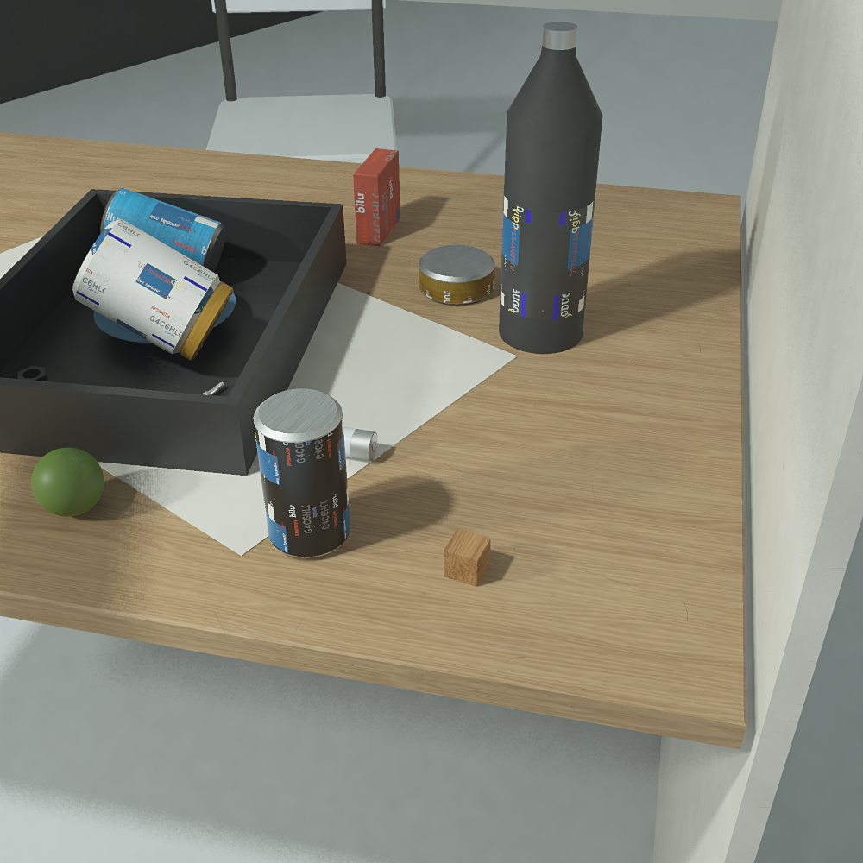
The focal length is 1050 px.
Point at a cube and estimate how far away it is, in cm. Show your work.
Location: (467, 557)
Edges: (459, 580), (473, 533)
Apparent span = sqrt((473 - 459)^2 + (580 - 533)^2) = 49 px
Real span ≈ 3.8 cm
Depth = focal length * real span / apparent span = 1050 * 3.8 / 49 = 81.4 cm
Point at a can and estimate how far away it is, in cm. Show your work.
Location: (303, 472)
Edges: (294, 389), (313, 557)
Apparent span = sqrt((313 - 294)^2 + (557 - 389)^2) = 169 px
Real span ≈ 13.3 cm
Depth = focal length * real span / apparent span = 1050 * 13.3 / 169 = 82.6 cm
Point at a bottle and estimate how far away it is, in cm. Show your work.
Location: (549, 199)
Edges: (543, 352), (558, 21)
Apparent span = sqrt((558 - 543)^2 + (352 - 21)^2) = 331 px
Real span ≈ 31.5 cm
Depth = focal length * real span / apparent span = 1050 * 31.5 / 331 = 99.9 cm
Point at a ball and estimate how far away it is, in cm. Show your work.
Location: (67, 481)
Edges: (42, 507), (92, 456)
Apparent span = sqrt((92 - 42)^2 + (507 - 456)^2) = 71 px
Real span ≈ 5.5 cm
Depth = focal length * real span / apparent span = 1050 * 5.5 / 71 = 81.3 cm
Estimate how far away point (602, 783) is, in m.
1.584
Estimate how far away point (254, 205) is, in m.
1.192
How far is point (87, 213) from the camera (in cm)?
119.7
